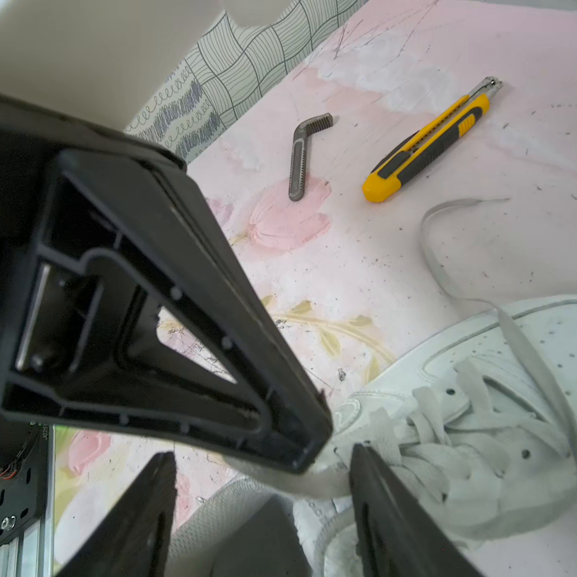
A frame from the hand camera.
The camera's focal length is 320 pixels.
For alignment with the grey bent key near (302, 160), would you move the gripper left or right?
Right
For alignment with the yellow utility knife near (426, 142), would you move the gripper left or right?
Right
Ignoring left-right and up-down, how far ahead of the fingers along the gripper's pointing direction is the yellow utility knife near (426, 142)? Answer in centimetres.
Roughly 26.7cm
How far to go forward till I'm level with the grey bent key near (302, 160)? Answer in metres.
Roughly 0.353m
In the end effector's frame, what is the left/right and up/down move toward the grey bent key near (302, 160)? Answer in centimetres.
Right 4.9cm, up 3.5cm
